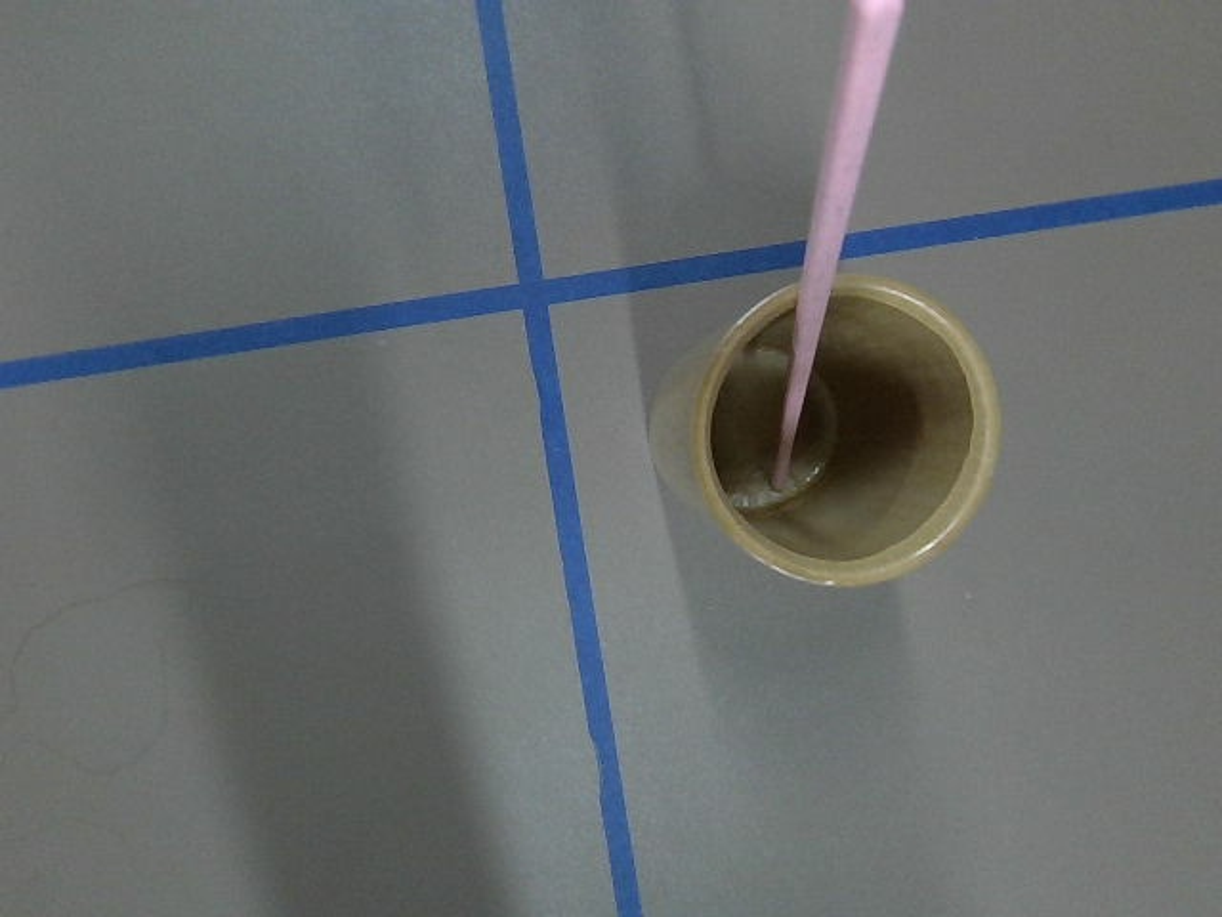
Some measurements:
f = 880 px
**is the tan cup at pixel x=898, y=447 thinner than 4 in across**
Yes

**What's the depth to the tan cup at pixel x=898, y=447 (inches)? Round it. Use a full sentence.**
From the viewpoint of this photo, the tan cup at pixel x=898, y=447 is 11 in away.

